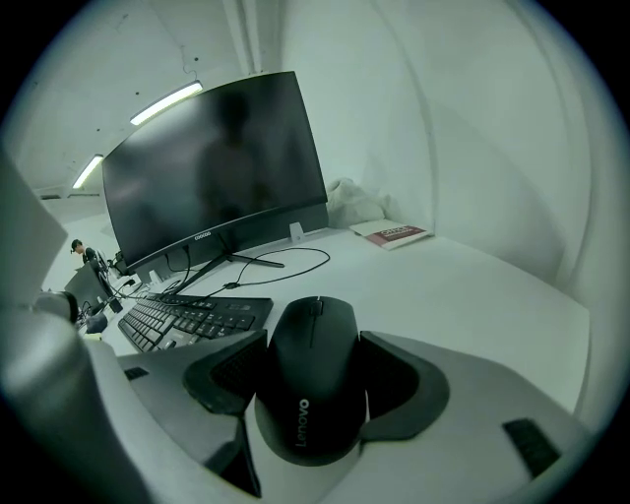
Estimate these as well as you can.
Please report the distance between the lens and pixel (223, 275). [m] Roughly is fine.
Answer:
Approx. 0.32m.
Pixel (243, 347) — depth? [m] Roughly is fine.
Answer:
Approx. 0.07m.
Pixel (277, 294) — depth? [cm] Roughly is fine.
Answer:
Approx. 22cm.
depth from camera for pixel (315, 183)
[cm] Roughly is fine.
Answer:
Approx. 32cm.
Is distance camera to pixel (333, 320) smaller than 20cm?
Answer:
Yes.
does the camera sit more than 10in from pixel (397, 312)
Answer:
No.
